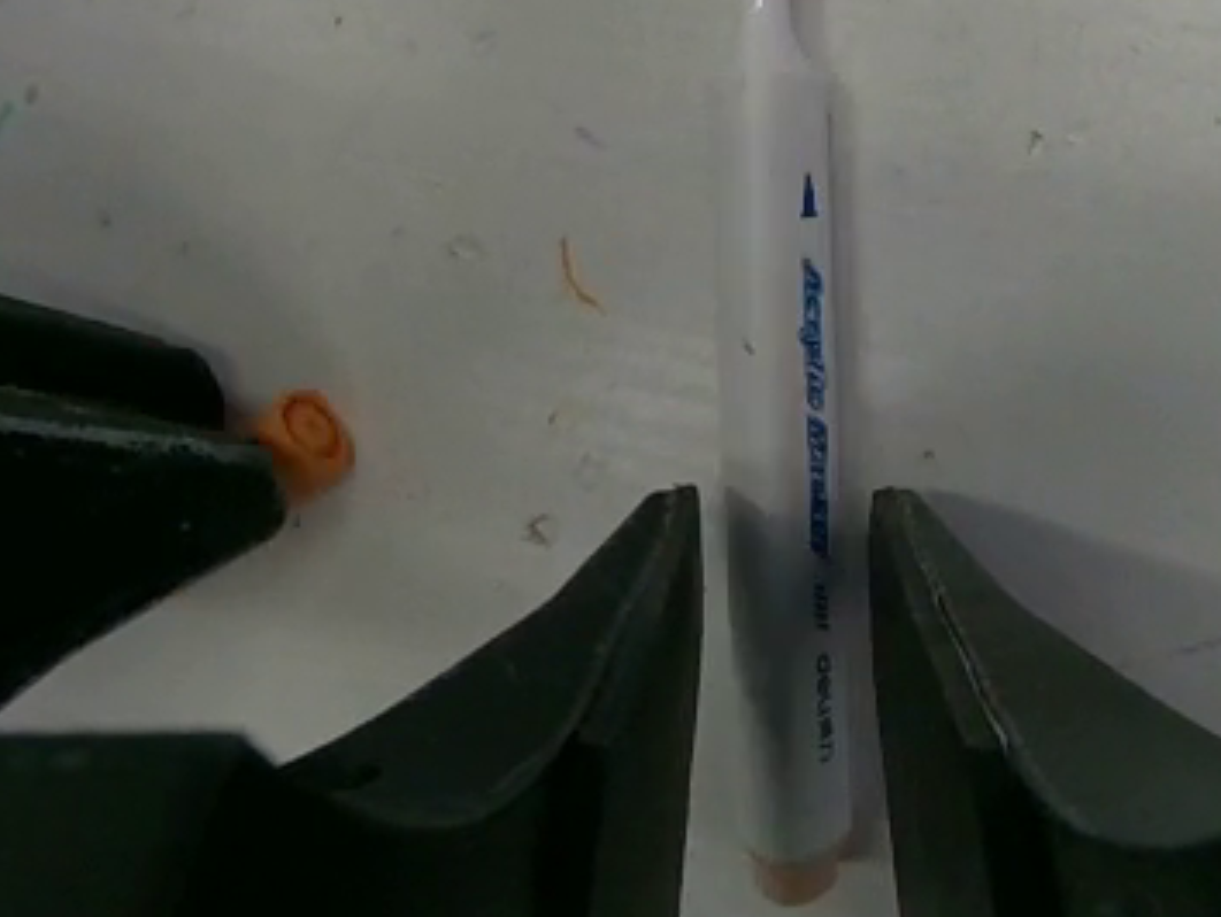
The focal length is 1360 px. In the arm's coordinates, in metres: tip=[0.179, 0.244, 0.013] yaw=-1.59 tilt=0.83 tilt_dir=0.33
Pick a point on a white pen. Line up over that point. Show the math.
White pen: at (781, 291)
Spot straight below the gripper: (786, 476)
Offset right in the picture ≈ -0.001 m
Offset up in the picture ≈ 0.021 m
Picture right, in the arm's axes = (cos(yaw), sin(yaw)) = (cos(-1.59), sin(-1.59)) = (-0.019, -1.000)
Picture up, in the arm's axes = (-sin(yaw), cos(yaw)) = (1.000, -0.019)
Move = offset right × picture right + offset up × picture up = -0.001 × (-0.019, -1.000) + 0.021 × (1.000, -0.019) = (0.021, 0.001) m
Target = tip + move = (0.179, 0.244) + (0.021, 0.001) = (0.200, 0.245) m
Distance to move = √(0.021² + 0.001²) = 0.021 m
Lined up before moving (within 0.02 m)? 0.021 ≥ 0.02, so no
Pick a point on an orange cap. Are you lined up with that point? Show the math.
Orange cap: at (305, 439)
Spot straight below the gripper: (786, 476)
Offset right in the picture ≈ -0.067 m
Offset up in the picture ≈ 0.000 m
Picture right, in the arm's axes = (cos(yaw), sin(yaw)) = (cos(-1.59), sin(-1.59)) = (-0.019, -1.000)
Picture up, in the arm's axes = (-sin(yaw), cos(yaw)) = (1.000, -0.019)
Move = offset right × picture right + offset up × picture up = -0.067 × (-0.019, -1.000) + 0.000 × (1.000, -0.019) = (0.001, 0.067) m
Target = tip + move = (0.179, 0.244) + (0.001, 0.067) = (0.180, 0.311) m
Distance to move = √(0.001² + 0.067²) = 0.067 m
Lined up (within 0.02 m)? 0.067 ≥ 0.02, so no
